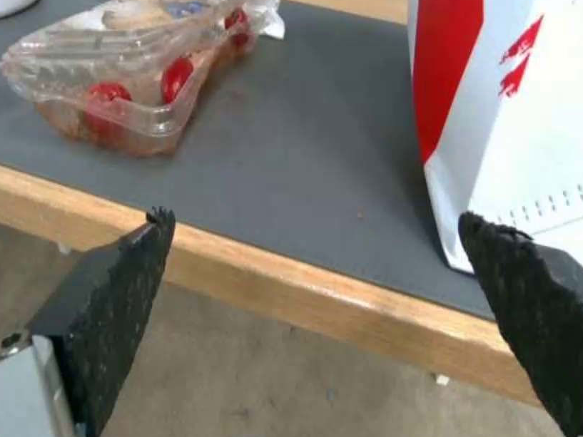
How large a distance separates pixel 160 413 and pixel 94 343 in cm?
88.2

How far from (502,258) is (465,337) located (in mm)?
62

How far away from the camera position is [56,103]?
19.9 centimetres

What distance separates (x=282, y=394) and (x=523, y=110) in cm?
88.1

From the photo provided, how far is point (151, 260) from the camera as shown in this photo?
113mm

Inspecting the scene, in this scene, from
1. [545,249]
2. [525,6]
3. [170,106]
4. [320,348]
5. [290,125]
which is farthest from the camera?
[320,348]

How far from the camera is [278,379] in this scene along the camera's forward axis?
954 mm

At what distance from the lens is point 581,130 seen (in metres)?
0.139

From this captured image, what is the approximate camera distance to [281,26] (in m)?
0.388

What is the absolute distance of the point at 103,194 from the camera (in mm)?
196

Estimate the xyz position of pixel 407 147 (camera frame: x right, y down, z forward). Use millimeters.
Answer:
(85, -39, 256)

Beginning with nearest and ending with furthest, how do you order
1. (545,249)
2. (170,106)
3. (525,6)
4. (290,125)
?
(545,249), (525,6), (170,106), (290,125)

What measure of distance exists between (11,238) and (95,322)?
139.9 centimetres

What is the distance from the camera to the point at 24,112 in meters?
0.238

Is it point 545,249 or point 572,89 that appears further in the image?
point 572,89

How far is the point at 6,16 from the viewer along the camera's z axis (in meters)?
0.333

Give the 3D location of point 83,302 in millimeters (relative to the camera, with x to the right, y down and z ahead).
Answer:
(-49, 15, 81)

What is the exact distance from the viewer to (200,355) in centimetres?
95.8

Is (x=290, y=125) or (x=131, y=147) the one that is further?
(x=290, y=125)

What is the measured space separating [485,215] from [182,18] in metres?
0.232

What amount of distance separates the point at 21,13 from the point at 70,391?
396 mm

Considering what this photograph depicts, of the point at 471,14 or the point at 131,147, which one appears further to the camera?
the point at 131,147

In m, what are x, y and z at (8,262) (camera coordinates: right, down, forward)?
(-0.899, 0.106, 1.085)
